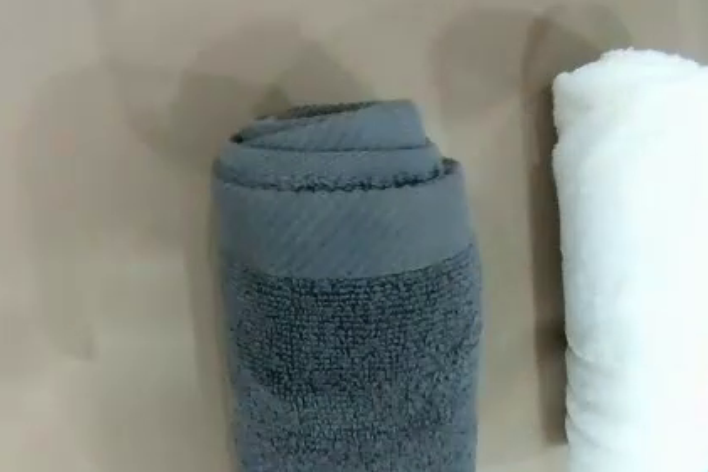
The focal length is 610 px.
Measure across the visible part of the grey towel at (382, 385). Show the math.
Real size ~ 7.5 cm
Endpoints: (230, 398), (478, 377)
Size in the image = sqrt((478 - 230)**2 + (398 - 377)**2) = 249 px
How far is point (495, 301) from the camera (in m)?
0.26
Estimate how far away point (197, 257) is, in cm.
20.2
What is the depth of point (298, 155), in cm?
14.3
